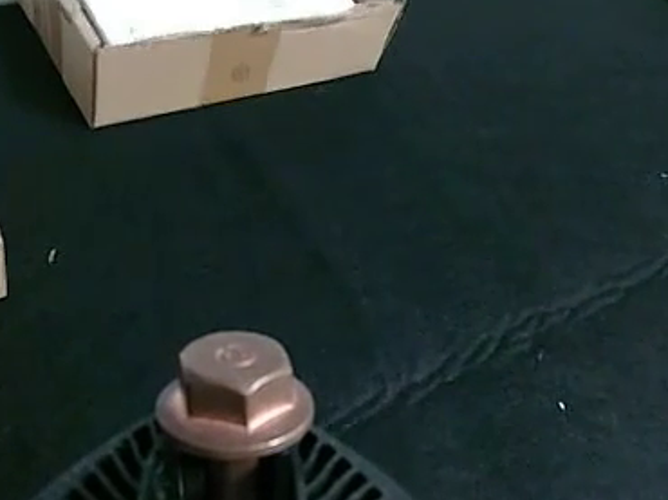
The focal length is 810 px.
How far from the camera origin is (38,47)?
448 millimetres

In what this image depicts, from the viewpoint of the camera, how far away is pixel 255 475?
0.382ft

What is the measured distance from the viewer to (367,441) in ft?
1.14

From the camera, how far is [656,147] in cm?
53.4

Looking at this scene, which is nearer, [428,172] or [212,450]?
[212,450]

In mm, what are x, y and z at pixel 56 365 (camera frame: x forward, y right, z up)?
(330, -115, -48)

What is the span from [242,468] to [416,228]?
327 millimetres

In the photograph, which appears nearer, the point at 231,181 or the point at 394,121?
the point at 231,181

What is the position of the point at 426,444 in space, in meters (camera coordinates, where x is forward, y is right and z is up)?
(0.354, 0.041, -0.085)

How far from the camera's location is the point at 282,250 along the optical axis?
40.2 centimetres

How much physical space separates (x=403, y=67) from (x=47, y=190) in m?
0.24

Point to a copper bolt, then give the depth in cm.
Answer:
[237,399], 11.2 cm

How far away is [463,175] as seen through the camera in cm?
47.0

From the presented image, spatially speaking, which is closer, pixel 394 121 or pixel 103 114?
pixel 103 114

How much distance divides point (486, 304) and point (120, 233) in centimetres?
18.4

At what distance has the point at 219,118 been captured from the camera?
0.45 meters

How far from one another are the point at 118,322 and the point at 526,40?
14.22 inches

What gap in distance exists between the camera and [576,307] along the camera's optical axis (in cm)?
42.9
